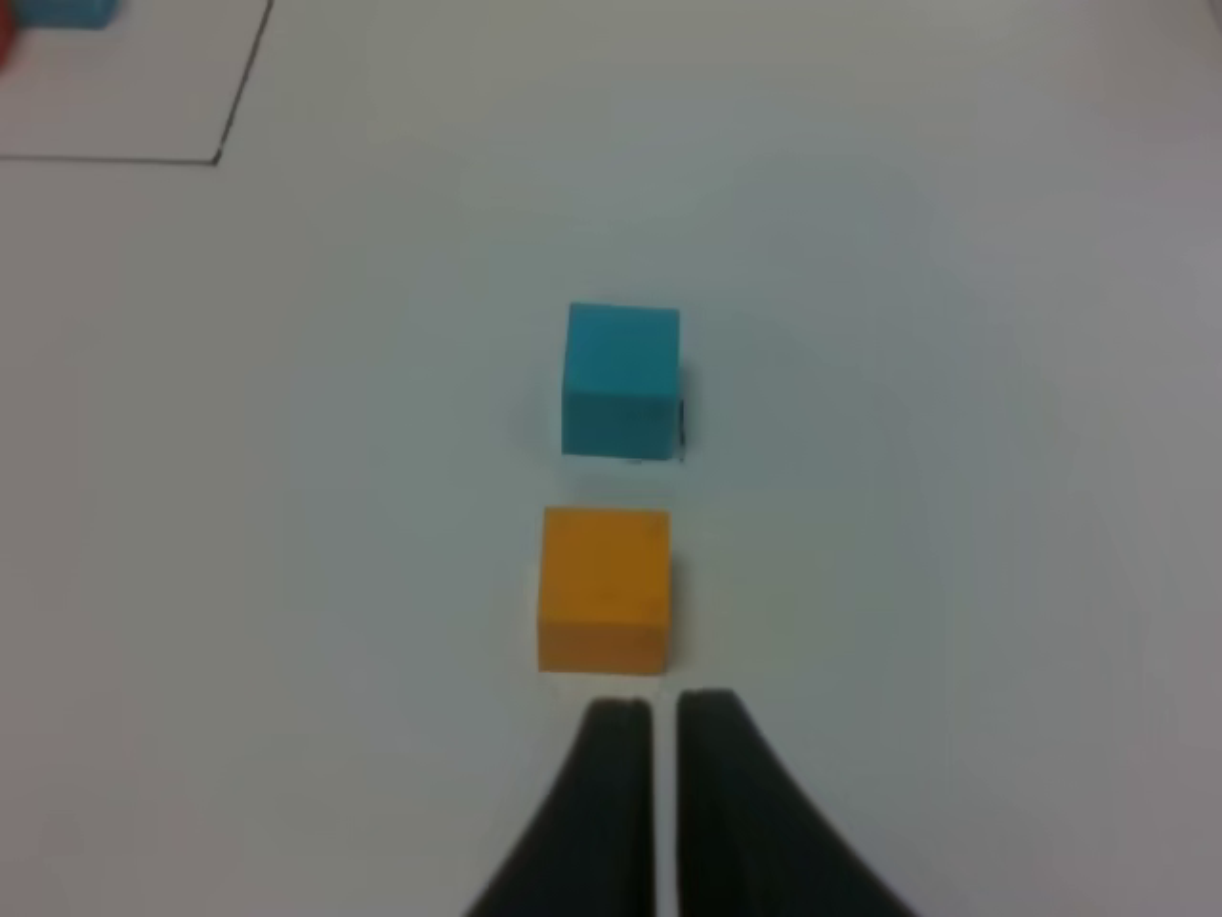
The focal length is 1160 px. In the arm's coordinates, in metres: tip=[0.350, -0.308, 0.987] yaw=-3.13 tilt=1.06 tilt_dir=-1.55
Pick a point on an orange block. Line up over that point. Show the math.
Orange block: pixel (604, 577)
Going straight down, the gripper lands: below the picture
Offset right in the picture ≈ 0.000 m
Offset up in the picture ≈ 0.142 m
Picture right, in the arm's axes = (cos(yaw), sin(yaw)) = (cos(-3.13), sin(-3.13)) = (-1.000, -0.012)
Picture up, in the arm's axes = (-sin(yaw), cos(yaw)) = (0.012, -1.000)
Move = offset right × picture right + offset up × picture up = 0.000 × (-1.000, -0.012) + 0.142 × (0.012, -1.000) = (0.002, -0.142) m
New position = tip + move = (0.350, -0.308) + (0.002, -0.142) = (0.352, -0.450) m
Length of the move = √(0.002² + (-0.142)²) = 0.142 m
Lined up before the move (within 0.02 m)? 0.142 ≥ 0.02, so no
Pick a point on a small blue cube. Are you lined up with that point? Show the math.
Small blue cube: pixel (621, 358)
Going straight down, the gripper lands: below the picture
Offset right in the picture ≈ 0.007 m
Offset up in the picture ≈ 0.231 m
Picture right, in the arm's axes = (cos(yaw), sin(yaw)) = (cos(-3.13), sin(-3.13)) = (-1.000, -0.012)
Picture up, in the arm's axes = (-sin(yaw), cos(yaw)) = (0.012, -1.000)
Move = offset right × picture right + offset up × picture up = 0.007 × (-1.000, -0.012) + 0.231 × (0.012, -1.000) = (-0.004, -0.231) m
New position = tip + move = (0.350, -0.308) + (-0.004, -0.231) = (0.346, -0.539) m
Length of the move = √((-0.004)² + (-0.231)²) = 0.231 m
Lined up (within 0.02 m)? 0.231 ≥ 0.02, so no
